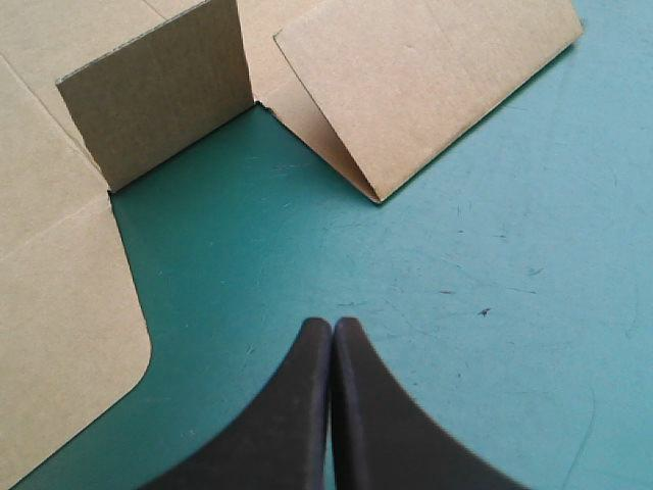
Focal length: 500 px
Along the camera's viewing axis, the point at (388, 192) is two hundred seventy millimetres out.
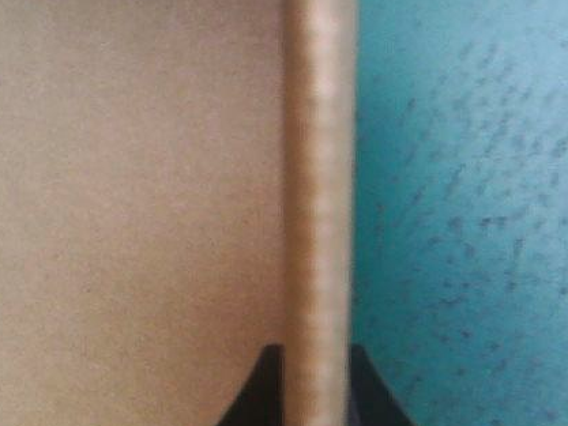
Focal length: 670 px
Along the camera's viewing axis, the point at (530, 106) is two hundred twelve millimetres out.
